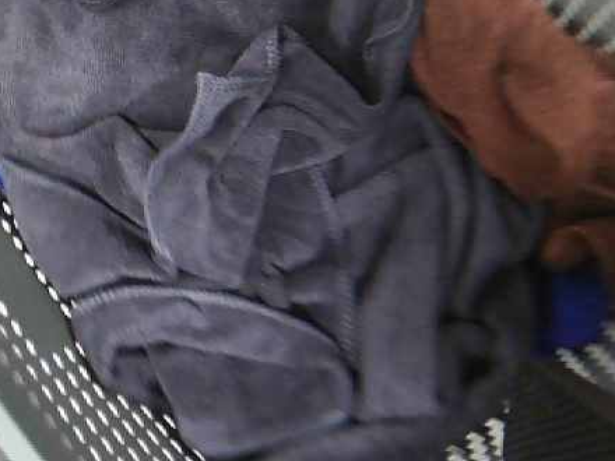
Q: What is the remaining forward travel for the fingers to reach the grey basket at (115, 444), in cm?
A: 13.8 centimetres.
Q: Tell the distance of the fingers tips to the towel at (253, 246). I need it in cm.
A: 21.8 centimetres.
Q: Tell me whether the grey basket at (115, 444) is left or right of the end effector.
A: Left.
